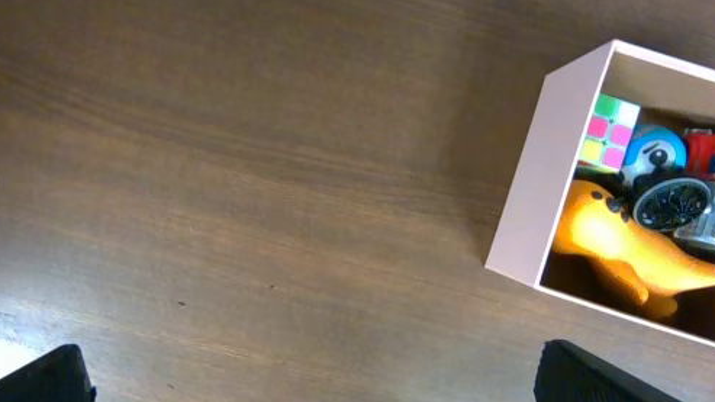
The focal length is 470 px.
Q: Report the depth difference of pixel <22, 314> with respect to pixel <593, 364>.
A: about 328 millimetres
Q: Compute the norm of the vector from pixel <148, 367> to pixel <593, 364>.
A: about 430 millimetres
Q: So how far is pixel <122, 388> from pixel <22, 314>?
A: about 116 millimetres
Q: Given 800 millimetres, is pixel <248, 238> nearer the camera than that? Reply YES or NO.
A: YES
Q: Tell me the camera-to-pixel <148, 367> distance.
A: about 421 millimetres
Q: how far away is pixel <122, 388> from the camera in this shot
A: about 419 millimetres
